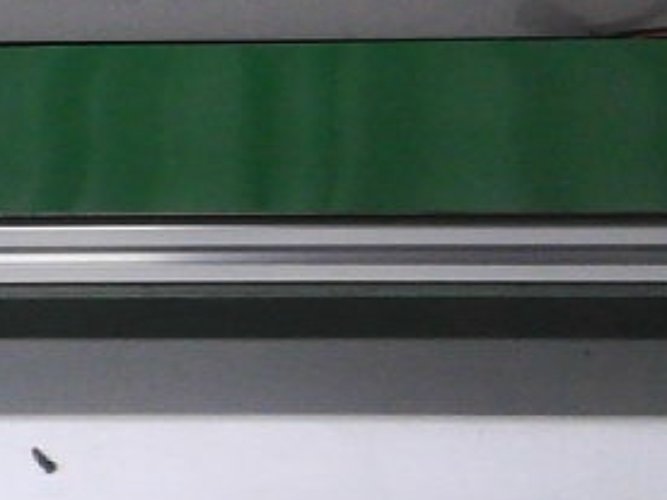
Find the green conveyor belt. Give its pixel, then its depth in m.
(615, 124), 0.414 m
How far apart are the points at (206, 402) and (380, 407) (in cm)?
5.6
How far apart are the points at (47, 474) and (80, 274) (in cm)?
6.1
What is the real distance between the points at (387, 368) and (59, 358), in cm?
11.3
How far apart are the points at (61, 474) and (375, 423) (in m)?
0.100
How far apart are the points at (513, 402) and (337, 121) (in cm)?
11.2
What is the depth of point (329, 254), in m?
0.365
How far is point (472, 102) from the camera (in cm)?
43.1
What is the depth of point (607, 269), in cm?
36.6
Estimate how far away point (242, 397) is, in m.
0.389
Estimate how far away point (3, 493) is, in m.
0.350
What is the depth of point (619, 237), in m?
0.361
